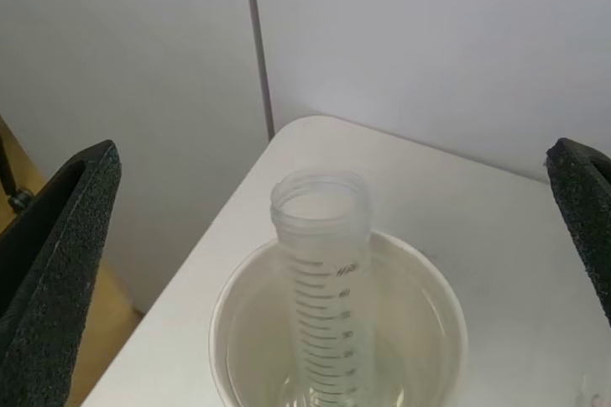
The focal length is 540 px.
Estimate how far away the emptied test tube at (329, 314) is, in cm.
19.1
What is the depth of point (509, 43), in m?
0.259
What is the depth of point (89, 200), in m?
0.104
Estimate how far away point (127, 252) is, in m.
0.875
